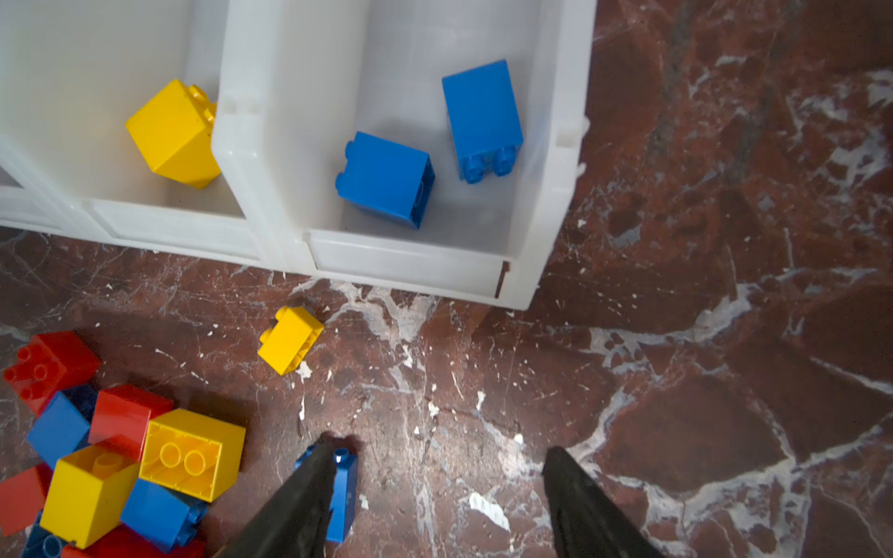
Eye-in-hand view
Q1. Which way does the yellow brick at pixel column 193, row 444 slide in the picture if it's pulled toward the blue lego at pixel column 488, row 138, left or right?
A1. right

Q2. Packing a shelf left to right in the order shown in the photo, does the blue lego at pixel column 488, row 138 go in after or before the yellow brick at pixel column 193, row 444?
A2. after

